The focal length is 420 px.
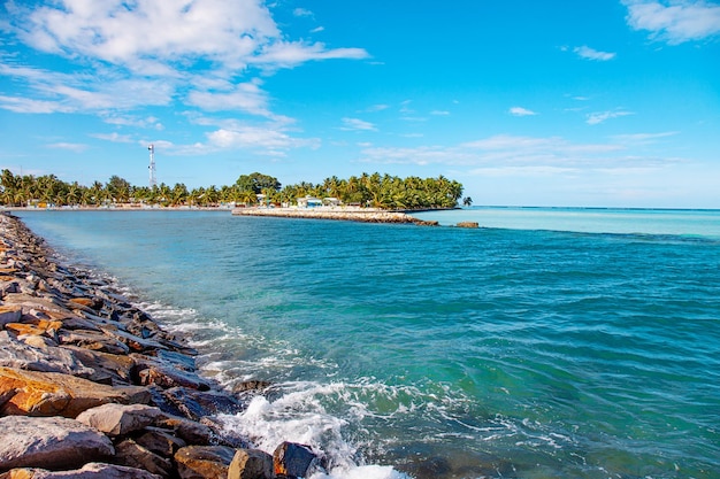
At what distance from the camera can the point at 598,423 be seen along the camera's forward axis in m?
7.87

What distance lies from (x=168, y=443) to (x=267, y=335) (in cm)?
745

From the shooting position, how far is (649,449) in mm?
7039

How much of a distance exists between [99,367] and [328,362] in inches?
202

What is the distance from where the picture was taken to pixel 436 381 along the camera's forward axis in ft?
31.7

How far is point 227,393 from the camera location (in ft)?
29.6

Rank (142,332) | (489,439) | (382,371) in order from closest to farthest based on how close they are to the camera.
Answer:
(489,439)
(382,371)
(142,332)

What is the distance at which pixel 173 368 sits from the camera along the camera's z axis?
9.52 m

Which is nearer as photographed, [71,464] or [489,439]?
[71,464]

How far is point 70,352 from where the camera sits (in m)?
7.41

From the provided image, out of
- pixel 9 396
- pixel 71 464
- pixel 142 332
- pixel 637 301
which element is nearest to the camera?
pixel 71 464

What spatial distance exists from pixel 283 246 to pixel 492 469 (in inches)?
1370

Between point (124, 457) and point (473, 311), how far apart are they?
12818 mm

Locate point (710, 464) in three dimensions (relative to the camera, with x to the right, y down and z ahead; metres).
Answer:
(5.55, 3.57, 6.68)

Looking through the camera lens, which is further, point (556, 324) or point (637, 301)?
point (637, 301)

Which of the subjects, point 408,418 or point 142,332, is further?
point 142,332

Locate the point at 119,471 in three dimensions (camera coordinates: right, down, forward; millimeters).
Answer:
(-2555, 2463, 4469)

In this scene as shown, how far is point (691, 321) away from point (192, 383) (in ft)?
53.4

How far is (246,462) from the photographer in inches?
202

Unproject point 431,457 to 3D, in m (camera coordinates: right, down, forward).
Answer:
(1.17, 3.55, 6.85)

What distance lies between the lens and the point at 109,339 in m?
9.66

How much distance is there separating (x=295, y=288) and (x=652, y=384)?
46.6ft

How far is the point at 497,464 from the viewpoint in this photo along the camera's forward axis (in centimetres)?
666
